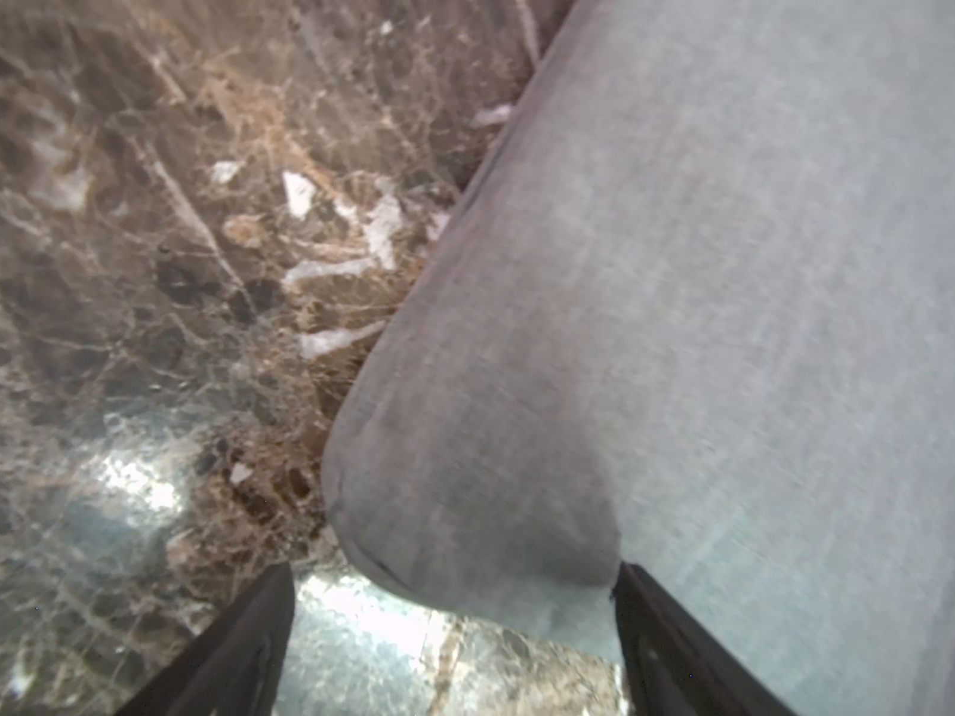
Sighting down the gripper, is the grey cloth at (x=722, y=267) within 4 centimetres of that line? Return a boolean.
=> False
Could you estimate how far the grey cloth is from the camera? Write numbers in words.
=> Ten centimetres.
